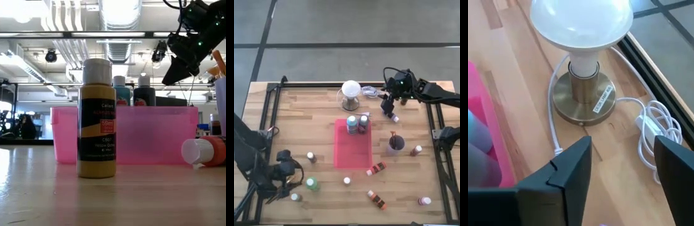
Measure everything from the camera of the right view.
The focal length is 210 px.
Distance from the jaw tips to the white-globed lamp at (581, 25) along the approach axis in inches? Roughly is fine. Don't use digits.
Four inches
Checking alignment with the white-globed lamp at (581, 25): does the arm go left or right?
Left
